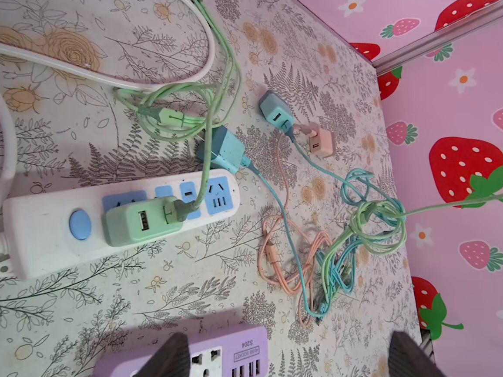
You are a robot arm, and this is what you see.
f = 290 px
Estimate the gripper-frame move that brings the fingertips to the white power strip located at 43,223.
left by 16.6 cm, down by 2.5 cm, forward by 9.8 cm
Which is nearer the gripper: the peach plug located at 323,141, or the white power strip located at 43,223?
the white power strip
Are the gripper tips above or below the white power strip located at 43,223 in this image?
below
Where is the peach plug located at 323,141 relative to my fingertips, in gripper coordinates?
right by 5.0 cm, down by 8.2 cm, forward by 39.6 cm
